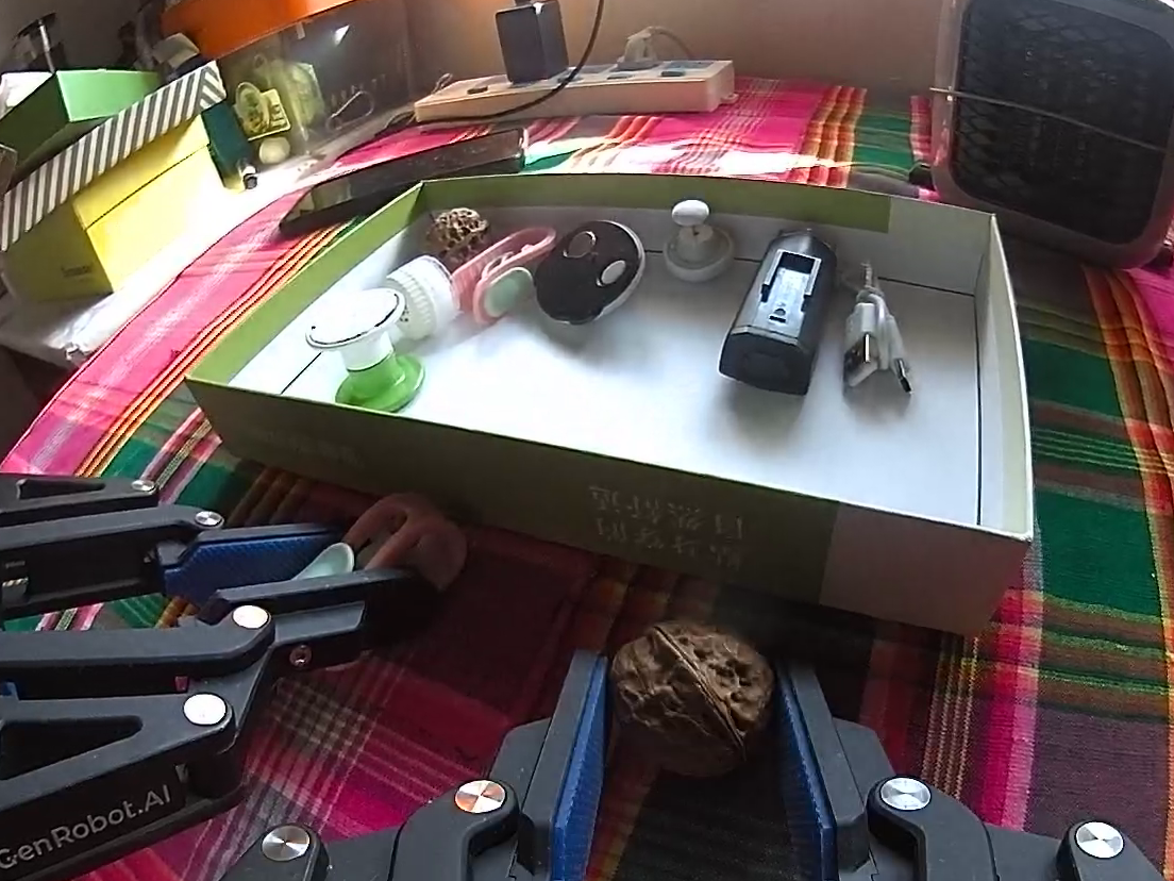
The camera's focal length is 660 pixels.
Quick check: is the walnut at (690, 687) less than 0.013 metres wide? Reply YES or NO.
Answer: NO
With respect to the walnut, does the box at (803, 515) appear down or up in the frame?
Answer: up
